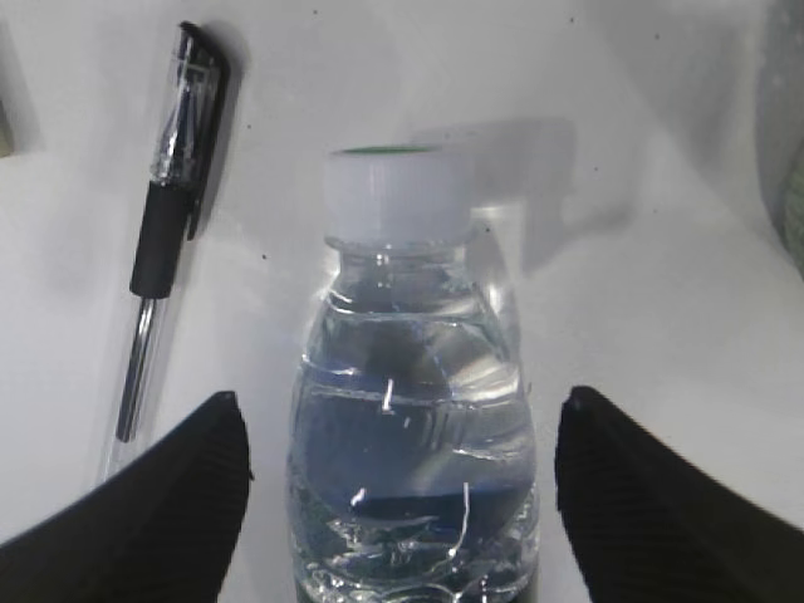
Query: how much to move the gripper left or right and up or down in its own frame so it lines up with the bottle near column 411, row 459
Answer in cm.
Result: right: 0.4, then down: 3.6
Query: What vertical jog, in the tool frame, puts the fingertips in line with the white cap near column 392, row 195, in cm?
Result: up: 2.7
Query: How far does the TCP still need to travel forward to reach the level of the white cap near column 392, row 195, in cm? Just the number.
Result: 5.5
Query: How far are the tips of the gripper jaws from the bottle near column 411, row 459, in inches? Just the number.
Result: 1.8
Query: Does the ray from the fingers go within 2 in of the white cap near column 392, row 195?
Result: yes
